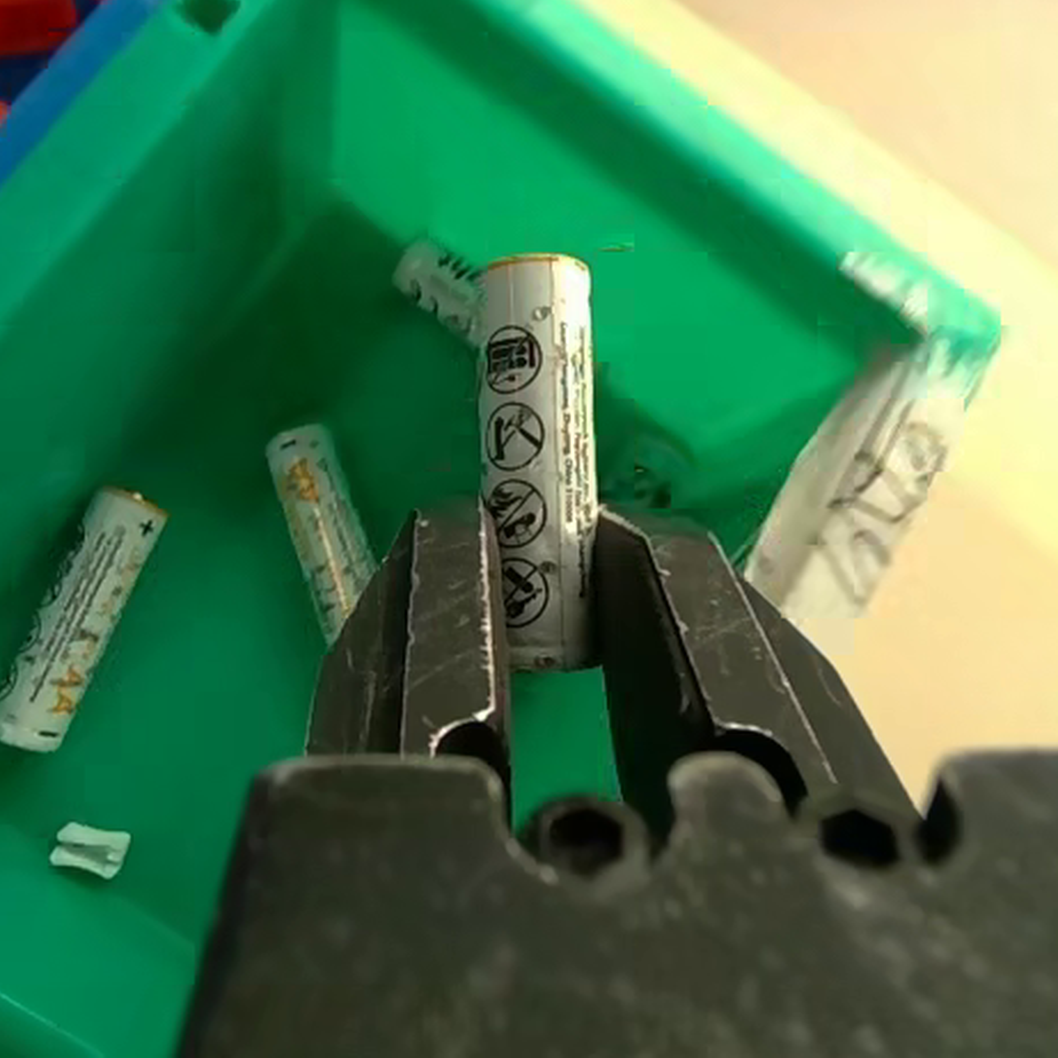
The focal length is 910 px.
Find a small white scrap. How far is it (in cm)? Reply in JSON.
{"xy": [95, 850], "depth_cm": 17.3}
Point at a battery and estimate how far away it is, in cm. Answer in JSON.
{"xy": [534, 452], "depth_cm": 10.6}
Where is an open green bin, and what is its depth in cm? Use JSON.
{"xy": [669, 232], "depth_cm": 14.5}
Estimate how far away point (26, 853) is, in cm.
16.6
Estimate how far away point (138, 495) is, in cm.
18.5
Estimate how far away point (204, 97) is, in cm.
12.4
